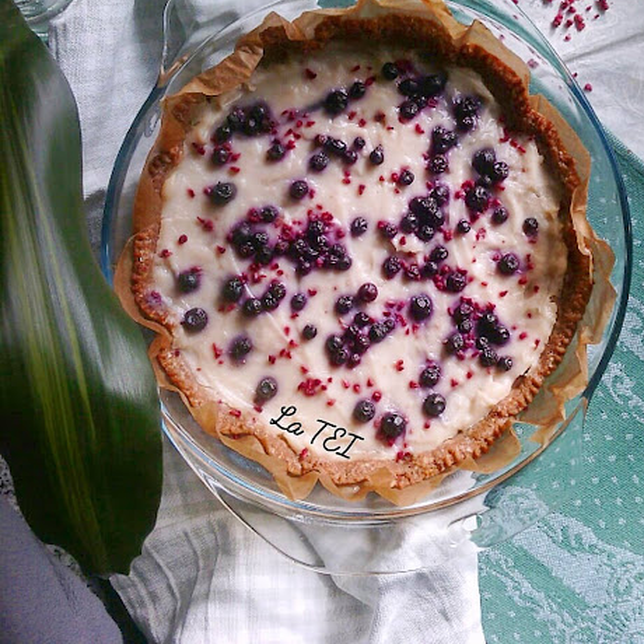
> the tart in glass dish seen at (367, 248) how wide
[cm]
22.0 centimeters
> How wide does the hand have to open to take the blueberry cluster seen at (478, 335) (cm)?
3.6 centimeters
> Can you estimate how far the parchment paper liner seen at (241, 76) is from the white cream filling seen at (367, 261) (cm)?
10.1 centimeters
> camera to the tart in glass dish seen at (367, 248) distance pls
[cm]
74.7 centimeters
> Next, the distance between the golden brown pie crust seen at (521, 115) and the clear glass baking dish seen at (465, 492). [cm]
17.2 centimeters
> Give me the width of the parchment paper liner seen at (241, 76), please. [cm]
22.3 centimeters
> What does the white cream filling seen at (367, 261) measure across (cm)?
18.5 centimeters
